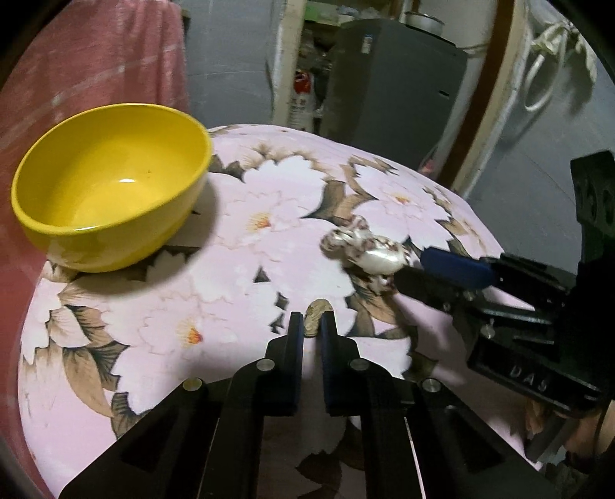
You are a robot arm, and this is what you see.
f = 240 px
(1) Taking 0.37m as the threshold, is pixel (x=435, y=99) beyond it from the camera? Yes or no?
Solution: Yes.
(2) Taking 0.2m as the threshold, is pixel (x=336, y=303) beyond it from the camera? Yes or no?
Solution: No.
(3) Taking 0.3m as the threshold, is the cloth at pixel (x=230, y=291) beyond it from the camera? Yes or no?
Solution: No.
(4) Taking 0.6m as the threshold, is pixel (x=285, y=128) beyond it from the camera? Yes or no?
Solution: No.
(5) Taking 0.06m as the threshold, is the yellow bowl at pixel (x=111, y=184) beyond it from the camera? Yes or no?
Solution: Yes.
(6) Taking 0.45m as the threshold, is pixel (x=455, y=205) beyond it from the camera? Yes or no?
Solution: No.
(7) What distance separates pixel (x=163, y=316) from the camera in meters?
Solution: Roughly 0.105m.
